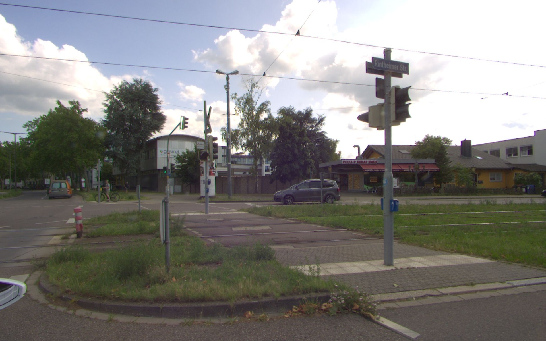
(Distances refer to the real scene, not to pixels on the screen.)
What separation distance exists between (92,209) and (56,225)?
6.57 metres

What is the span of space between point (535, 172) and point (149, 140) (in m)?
56.2

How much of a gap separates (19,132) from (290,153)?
56.0 m

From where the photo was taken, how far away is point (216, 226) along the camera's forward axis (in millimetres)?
9627

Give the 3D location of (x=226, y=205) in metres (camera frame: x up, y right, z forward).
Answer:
(-1.92, -3.15, 18.95)

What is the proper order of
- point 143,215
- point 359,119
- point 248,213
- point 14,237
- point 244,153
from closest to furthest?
point 359,119 < point 14,237 < point 143,215 < point 248,213 < point 244,153

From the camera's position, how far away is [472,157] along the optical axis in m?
43.0

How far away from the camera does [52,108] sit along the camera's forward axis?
4557cm

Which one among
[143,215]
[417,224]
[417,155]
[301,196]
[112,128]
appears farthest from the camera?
[112,128]

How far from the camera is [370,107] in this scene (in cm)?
513

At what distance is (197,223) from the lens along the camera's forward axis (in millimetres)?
10308

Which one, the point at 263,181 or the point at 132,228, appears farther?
the point at 263,181

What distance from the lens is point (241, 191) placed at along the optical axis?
38091 mm

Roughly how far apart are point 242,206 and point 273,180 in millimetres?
14694

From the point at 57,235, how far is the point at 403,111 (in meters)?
9.63

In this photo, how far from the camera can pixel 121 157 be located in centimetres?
4185

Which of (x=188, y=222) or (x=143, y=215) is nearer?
(x=188, y=222)

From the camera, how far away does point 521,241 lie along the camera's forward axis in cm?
668

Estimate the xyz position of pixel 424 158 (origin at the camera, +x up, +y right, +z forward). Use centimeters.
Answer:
(214, 1971, 3652)

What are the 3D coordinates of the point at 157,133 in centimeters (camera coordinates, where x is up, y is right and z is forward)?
(665, -1883, 4533)

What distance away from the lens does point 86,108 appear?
3988 cm

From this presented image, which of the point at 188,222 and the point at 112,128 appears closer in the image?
the point at 188,222

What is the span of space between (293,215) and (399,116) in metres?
8.14
